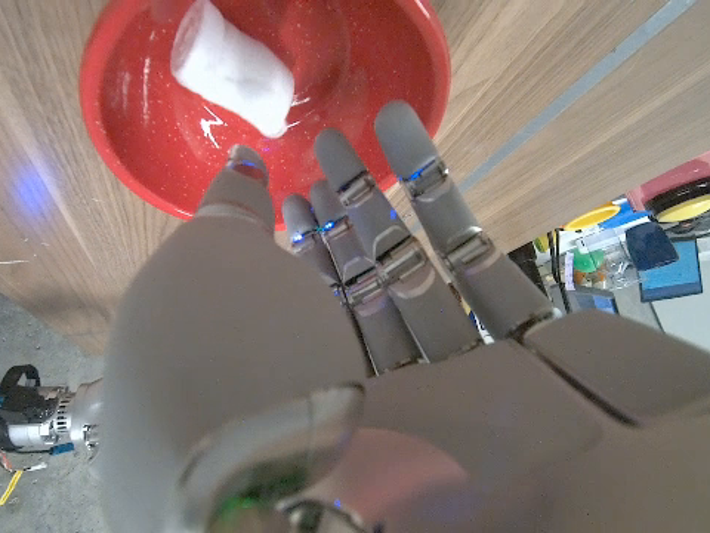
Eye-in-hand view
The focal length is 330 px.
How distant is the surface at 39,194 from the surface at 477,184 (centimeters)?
Straight line: 38.7cm.
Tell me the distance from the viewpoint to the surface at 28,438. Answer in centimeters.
Roughly 30.8cm.
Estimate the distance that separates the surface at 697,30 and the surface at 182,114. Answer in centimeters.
Approximately 32.8cm.
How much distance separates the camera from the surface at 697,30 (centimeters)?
It's about 24.4cm away.
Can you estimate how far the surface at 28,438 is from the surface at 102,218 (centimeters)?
Roughly 25.3cm in a straight line.
